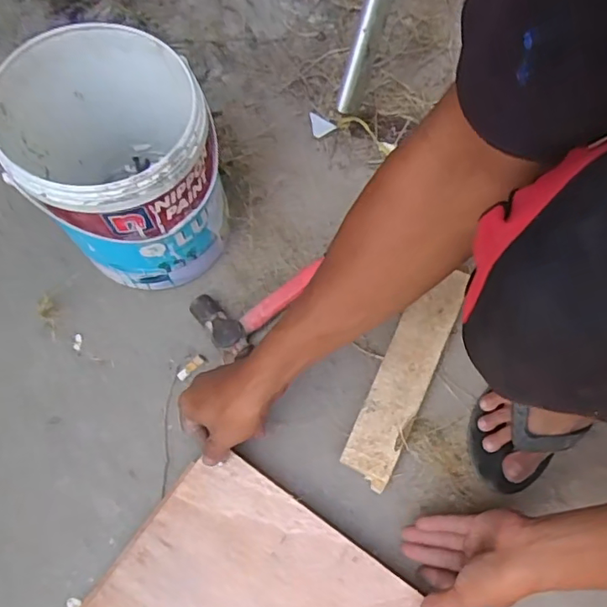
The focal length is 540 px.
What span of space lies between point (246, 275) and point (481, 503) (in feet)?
1.193

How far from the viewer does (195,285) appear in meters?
0.635

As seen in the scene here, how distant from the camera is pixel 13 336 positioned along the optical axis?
2.050 feet

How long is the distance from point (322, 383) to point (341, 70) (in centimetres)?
39.8

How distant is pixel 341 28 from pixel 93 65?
0.330 metres

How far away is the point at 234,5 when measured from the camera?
76.6cm

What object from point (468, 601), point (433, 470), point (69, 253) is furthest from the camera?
point (69, 253)

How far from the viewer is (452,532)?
49.6 cm

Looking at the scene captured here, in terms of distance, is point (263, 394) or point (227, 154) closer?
point (263, 394)

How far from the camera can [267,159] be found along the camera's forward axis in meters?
0.686

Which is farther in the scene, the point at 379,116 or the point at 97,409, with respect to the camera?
the point at 379,116

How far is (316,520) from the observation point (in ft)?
1.739

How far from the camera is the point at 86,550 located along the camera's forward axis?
558 mm

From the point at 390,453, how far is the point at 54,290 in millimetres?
400

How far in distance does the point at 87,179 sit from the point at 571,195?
0.575m

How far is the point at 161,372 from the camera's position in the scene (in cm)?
61.5

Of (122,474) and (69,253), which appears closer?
(122,474)

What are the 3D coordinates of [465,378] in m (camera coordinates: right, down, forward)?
(0.184, 0.085, 0.594)

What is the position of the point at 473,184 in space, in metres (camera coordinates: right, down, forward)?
(0.107, -0.074, 0.342)

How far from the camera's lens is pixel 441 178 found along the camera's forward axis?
13.62 inches

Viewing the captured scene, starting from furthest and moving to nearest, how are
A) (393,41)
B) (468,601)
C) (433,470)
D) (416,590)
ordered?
(393,41)
(433,470)
(416,590)
(468,601)

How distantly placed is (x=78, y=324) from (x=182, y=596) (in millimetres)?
305

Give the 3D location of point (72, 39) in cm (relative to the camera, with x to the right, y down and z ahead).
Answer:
(-19.8, -22.7, 53.3)
